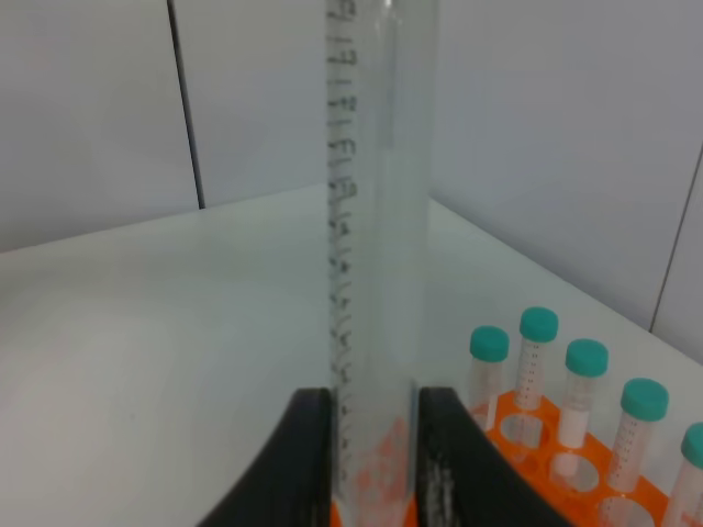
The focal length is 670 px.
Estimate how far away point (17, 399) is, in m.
0.504
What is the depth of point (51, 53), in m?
0.639
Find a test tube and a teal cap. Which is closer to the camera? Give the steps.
Test tube: at (489, 340), depth ≈ 36.5 cm
Teal cap: at (645, 397), depth ≈ 32.6 cm
Comparison: 32.6 < 36.5
Closer to the camera: teal cap
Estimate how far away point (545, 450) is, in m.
0.389
